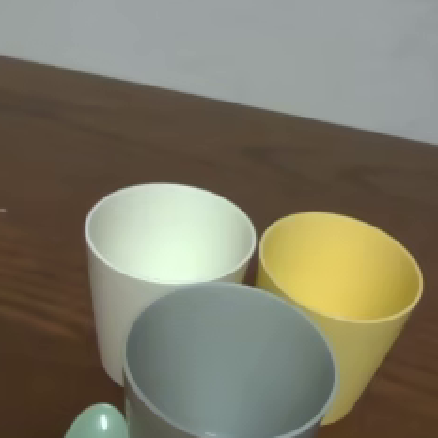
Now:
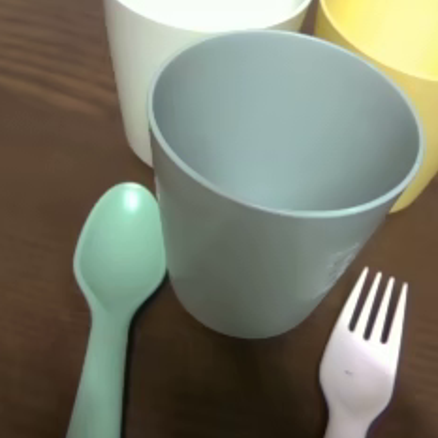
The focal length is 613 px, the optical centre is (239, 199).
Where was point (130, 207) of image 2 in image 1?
[103, 427]
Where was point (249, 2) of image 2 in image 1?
[205, 248]
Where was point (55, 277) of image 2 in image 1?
out of view
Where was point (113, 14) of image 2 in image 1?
[96, 268]
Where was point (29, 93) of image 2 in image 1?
[16, 319]
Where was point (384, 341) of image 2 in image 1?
out of view
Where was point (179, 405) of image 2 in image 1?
out of view
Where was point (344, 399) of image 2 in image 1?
out of view
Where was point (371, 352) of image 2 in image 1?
out of view
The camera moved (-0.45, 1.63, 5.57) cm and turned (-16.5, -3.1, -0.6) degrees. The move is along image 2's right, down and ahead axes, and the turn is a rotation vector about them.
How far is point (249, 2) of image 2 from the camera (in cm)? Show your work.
In image 1: (205, 248)
Lens distortion: small
Corrected for the turn = (205, 248) rotated by (16.5, 3.1, 0.6) degrees = (239, 69)
Disparity in y = 69 - 2 = 67 px
Pixels from centre = 69 - 199 = -130 px
Depth = (focal length * move down - pixels from centre * move ahead) / disparity = (613 * 1.63 - (-130) * 5.57) / 67 = (999.19 - (-724.1)) / 67 = 1723.29 / 67 = 25.7 cm
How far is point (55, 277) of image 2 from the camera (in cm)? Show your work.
In image 1: out of view, so can't triangulate
Depth ≈ 22.2 cm
